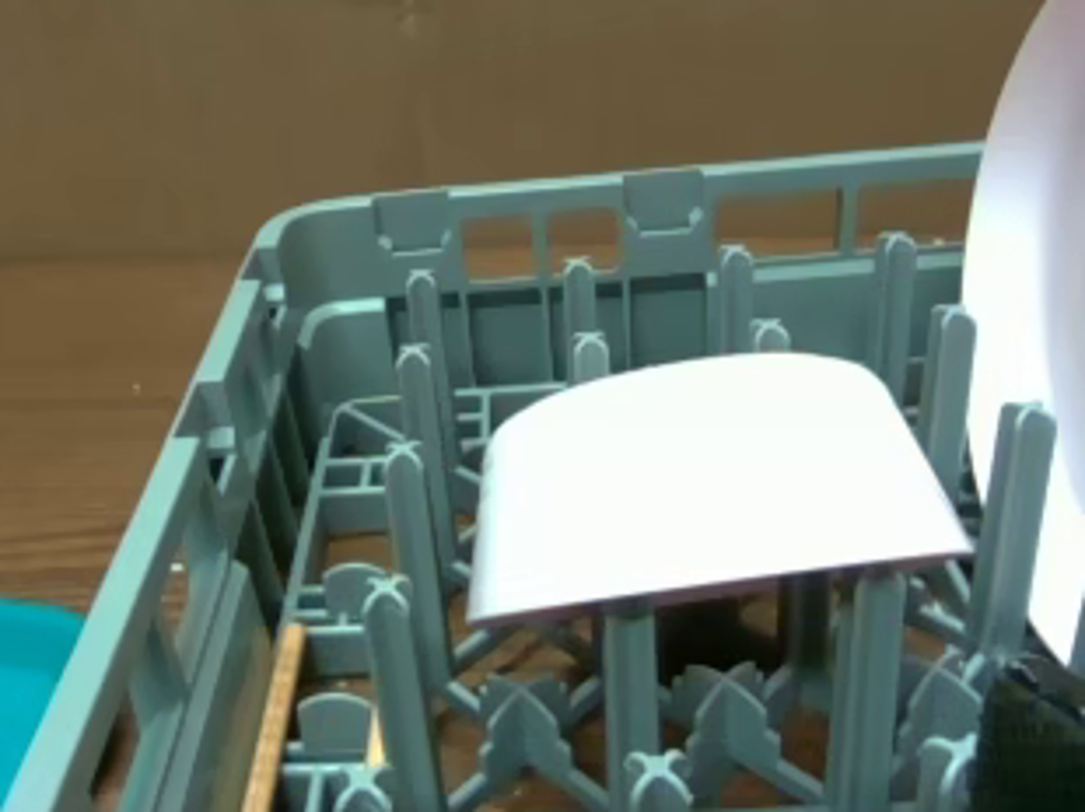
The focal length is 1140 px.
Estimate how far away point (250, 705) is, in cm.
29.8
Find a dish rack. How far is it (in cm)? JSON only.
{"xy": [337, 526], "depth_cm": 41.4}
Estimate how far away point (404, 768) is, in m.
0.267
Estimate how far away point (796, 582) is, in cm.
21.9
